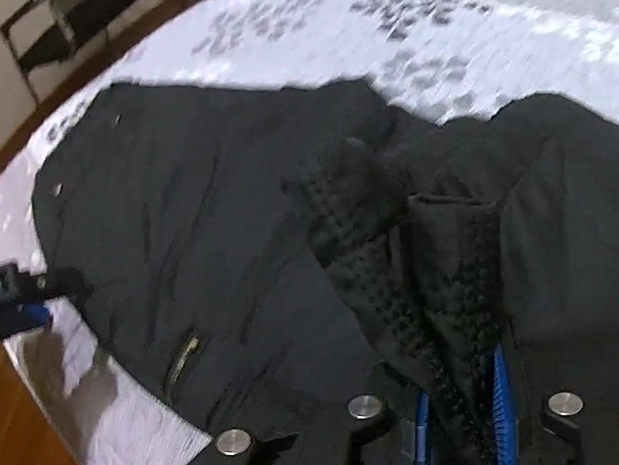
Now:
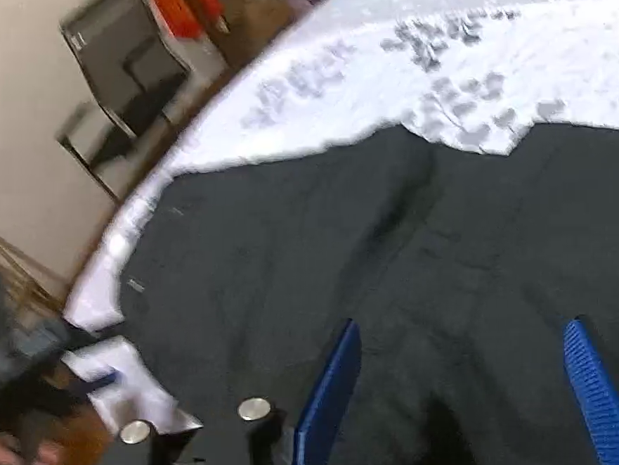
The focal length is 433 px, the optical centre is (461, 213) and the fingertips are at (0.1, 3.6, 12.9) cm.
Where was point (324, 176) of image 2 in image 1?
[276, 115]
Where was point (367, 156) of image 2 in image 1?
[322, 105]
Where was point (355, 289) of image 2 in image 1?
[296, 233]
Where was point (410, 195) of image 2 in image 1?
[365, 152]
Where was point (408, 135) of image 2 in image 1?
[370, 93]
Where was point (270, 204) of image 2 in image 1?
[215, 130]
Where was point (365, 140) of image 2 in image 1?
[324, 88]
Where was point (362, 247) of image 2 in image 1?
[310, 193]
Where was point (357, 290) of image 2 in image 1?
[300, 235]
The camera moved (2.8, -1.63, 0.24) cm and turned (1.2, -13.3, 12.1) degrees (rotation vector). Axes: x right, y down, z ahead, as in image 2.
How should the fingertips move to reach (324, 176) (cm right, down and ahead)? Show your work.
Same point in image 1: (276, 115)
Lens distortion: too large to triangulate
Estimated depth ≈ 32.1 cm
Right of the camera ≈ -10.5 cm
Down from the camera ≈ -2.8 cm
From the fingertips = (right, down, depth) - fingertips = (-10.5, -2.8, 32.1) - (0.1, 3.6, 12.9) = (-10.6, -6.4, 19.2) cm
Between the fingers? no
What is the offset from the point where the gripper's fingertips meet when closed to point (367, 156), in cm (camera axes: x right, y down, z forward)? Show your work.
Same point in image 1: (322, 105)
Lens distortion: too large to triangulate
Estimated depth ≈ 32.0 cm
Right of the camera ≈ -7.1 cm
Down from the camera ≈ -4.3 cm
From the fingertips = (right, down, depth) - fingertips = (-7.1, -4.3, 32.0) - (0.1, 3.6, 12.9) = (-7.2, -7.9, 19.1) cm
Between the fingers? no
